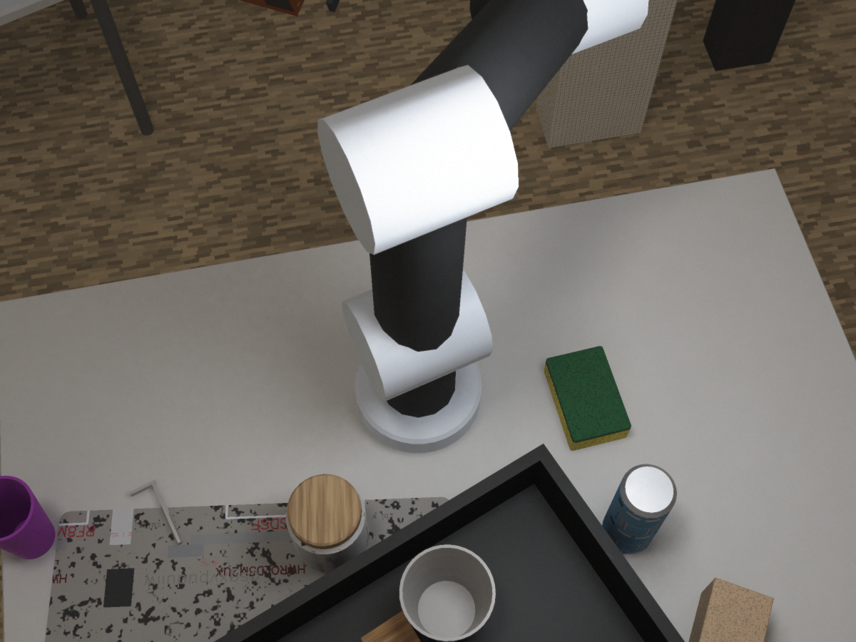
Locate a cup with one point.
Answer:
(16, 514)

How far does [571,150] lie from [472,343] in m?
1.359

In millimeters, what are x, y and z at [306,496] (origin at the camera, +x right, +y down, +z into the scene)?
(-118, 170, 1057)

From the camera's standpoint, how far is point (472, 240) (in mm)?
1305

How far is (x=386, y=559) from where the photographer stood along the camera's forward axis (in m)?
1.071

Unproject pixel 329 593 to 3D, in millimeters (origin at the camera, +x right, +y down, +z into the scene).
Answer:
(-96, 264, 1054)

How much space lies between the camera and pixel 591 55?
206.6 cm

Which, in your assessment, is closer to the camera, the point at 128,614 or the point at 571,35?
the point at 571,35

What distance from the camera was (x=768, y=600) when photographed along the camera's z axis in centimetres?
104.2

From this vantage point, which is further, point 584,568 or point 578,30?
point 584,568

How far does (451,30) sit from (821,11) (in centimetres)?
84.6

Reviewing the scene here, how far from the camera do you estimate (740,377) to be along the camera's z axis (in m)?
1.220

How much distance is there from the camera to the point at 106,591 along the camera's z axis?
111.2 centimetres

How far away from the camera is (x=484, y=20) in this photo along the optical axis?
0.860m

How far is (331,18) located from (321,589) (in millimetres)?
1731

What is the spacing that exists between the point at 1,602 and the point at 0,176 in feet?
2.964

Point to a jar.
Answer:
[327, 522]

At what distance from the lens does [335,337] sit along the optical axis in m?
1.245

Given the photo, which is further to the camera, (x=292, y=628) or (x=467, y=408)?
(x=467, y=408)
